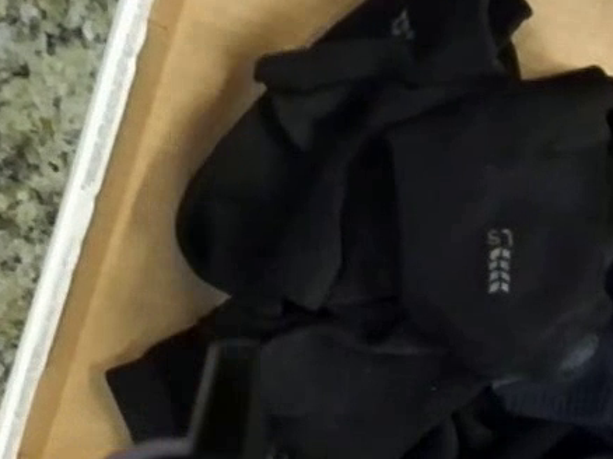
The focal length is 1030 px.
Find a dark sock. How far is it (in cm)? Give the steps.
Position in the image: (521, 163)
Opposite edges: (512, 86), (540, 374)
Span in pixels = sqrt((540 - 512)^2 + (374 - 86)^2) = 289 px
True span ≈ 11.2 cm
Distance = focal length * true span / span in pixels = 1030 * 11.2 / 289 = 39.9 cm
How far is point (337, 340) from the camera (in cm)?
39.2
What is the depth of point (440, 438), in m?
0.44
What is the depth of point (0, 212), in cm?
40.9
